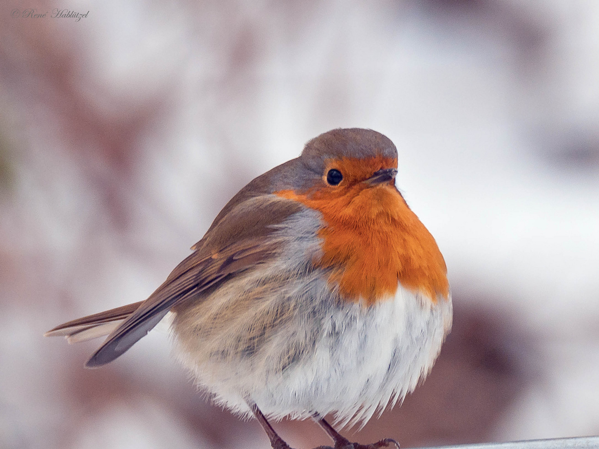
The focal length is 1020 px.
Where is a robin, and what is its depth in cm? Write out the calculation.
Position in the image: (303, 298)
Edge pixels: (86, 365), (423, 228)
Apparent size = sqrt((423 - 86)**2 + (365 - 228)**2) = 364 px
Real size ~ 9.3 cm
Distance from the camera = focal length * real size / apparent size = 1020 * 9.3 / 364 = 26.1 cm
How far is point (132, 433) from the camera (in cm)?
31.4
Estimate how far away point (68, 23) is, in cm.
32.7
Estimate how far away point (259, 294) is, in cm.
25.8
